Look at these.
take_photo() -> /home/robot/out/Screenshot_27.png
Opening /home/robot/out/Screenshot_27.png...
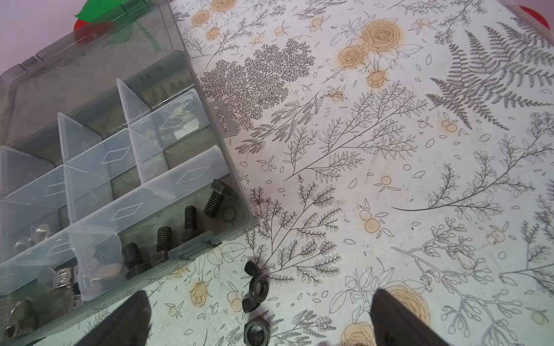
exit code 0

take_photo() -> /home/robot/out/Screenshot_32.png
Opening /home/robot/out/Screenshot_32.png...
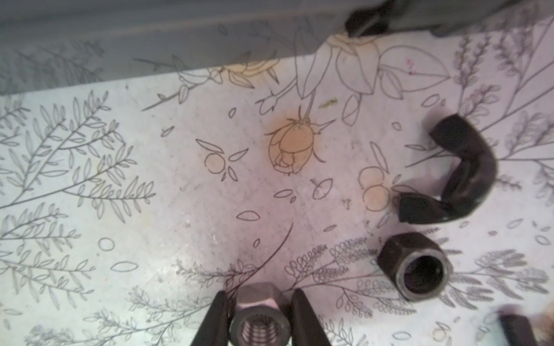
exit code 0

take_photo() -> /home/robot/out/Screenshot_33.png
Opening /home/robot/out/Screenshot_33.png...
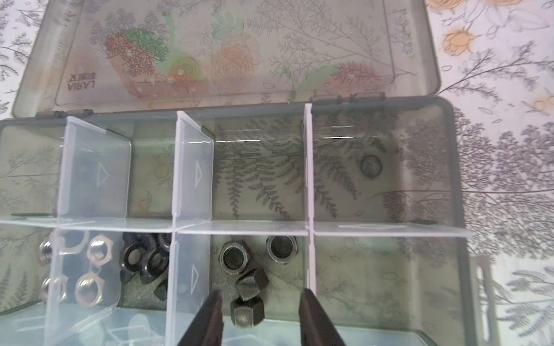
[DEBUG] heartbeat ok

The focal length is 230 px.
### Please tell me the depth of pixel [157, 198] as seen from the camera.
7.1 inches

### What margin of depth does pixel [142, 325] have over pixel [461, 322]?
1.1 inches

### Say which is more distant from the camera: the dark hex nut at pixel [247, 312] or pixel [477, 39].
pixel [477, 39]

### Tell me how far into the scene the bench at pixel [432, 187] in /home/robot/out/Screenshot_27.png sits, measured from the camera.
8.5 inches

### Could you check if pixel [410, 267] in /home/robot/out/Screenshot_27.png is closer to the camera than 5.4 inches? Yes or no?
no

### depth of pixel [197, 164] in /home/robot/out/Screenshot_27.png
7.8 inches

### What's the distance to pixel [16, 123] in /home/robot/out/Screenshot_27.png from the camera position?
12.4 inches

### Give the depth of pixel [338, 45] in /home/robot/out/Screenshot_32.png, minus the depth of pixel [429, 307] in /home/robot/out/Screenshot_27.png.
-4.2 inches

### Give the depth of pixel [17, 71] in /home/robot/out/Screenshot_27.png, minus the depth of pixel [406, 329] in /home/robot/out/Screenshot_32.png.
9.3 inches

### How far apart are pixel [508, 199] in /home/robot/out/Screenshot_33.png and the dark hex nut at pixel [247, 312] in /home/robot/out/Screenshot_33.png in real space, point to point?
7.4 inches

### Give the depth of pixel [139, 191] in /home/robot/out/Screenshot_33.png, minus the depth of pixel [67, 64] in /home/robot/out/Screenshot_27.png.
-6.2 inches

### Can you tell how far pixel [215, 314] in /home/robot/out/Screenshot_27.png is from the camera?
8.1 inches

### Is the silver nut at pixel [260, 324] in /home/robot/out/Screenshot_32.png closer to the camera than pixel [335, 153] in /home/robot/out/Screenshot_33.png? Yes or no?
yes

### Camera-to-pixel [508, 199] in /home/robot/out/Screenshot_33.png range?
6.5 inches

